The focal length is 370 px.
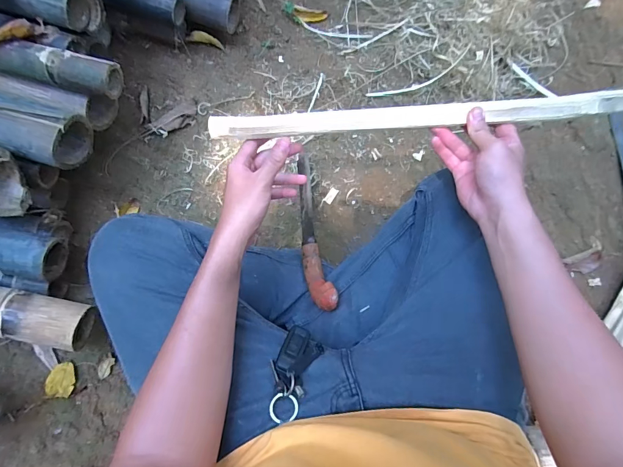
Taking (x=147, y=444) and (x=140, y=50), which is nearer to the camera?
(x=147, y=444)

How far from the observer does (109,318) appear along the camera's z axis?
1.574ft

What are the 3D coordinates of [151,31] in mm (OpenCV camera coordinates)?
(-331, -418, 767)

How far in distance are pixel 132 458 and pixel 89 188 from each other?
571 mm

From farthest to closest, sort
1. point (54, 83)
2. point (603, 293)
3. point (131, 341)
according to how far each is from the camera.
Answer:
point (603, 293) → point (54, 83) → point (131, 341)

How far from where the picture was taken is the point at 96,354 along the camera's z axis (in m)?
0.672

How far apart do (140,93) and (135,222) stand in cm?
38.7

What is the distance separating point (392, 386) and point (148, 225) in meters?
0.382

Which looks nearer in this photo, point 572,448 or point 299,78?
point 572,448

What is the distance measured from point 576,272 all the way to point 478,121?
1.682ft

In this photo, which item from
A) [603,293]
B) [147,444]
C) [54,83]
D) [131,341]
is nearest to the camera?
[147,444]

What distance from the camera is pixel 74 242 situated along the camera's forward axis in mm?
714

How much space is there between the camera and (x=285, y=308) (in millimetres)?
585

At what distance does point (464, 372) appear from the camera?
44.4cm

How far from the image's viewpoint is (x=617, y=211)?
80.6cm

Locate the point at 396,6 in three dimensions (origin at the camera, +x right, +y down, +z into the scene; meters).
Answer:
(0.207, -0.551, 0.898)

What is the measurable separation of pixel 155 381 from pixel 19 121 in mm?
453

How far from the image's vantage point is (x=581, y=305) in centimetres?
34.5

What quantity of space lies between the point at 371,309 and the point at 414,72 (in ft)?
1.890

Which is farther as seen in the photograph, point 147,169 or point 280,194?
point 147,169

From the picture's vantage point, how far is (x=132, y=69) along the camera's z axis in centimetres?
77.6

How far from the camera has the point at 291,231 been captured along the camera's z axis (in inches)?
29.55

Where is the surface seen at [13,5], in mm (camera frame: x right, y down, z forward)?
(-455, -349, 567)
